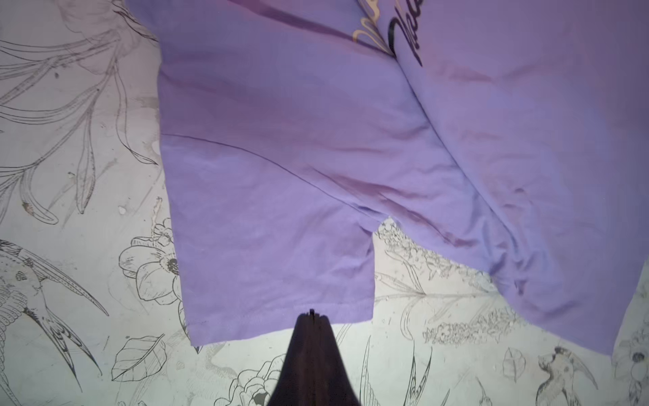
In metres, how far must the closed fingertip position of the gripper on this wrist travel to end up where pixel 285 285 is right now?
0.13

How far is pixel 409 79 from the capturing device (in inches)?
8.47

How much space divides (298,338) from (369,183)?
0.17 metres

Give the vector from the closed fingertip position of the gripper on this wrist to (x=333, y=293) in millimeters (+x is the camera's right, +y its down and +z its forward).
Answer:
(20, 40, 137)

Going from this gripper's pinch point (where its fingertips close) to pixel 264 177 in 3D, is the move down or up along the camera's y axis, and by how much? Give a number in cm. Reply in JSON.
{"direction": "up", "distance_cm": 6.8}

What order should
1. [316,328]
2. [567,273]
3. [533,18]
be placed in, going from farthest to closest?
[567,273]
[533,18]
[316,328]

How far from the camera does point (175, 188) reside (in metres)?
0.20

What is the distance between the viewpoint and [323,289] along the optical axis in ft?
0.75

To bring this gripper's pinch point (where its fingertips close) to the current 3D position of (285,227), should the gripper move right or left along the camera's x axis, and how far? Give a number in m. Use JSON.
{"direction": "left", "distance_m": 0.027}

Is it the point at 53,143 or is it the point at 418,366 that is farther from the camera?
the point at 418,366

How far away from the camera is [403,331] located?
25.2 cm

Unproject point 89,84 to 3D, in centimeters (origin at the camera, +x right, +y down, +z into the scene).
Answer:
(-17.7, -8.5, 17.9)

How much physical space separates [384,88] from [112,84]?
9.05 inches

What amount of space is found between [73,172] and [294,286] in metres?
0.21

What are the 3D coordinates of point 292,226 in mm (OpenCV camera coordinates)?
(-21, 25, 216)

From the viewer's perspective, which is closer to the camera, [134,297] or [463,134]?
[134,297]

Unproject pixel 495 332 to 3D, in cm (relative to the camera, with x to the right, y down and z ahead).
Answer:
(21.7, 15.0, 27.2)

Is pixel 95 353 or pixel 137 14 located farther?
pixel 95 353

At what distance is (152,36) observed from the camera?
18.1cm

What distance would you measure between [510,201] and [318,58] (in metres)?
0.25

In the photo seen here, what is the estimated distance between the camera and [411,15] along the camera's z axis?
0.682 ft

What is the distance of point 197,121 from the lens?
7.62 inches

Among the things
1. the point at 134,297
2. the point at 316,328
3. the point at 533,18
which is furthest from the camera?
the point at 533,18

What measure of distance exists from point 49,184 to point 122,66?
10.7 cm

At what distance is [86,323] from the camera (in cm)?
20.1

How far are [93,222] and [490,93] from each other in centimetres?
38.5

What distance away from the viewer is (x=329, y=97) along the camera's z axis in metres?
0.21
